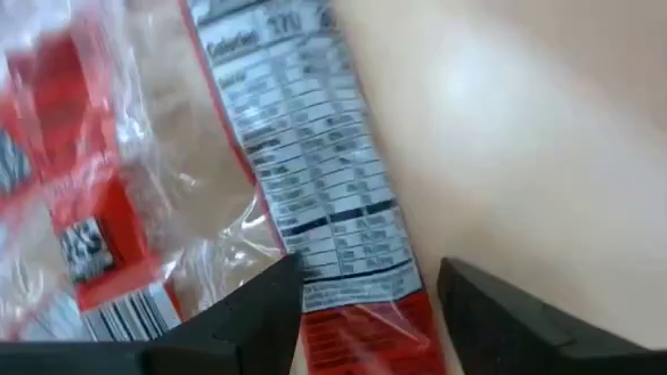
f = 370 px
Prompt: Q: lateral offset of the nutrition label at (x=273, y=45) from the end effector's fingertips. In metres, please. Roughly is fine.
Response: Probably 0.03 m to the left.

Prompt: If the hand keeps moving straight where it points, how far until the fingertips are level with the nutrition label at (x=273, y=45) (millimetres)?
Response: Approx. 21 mm.

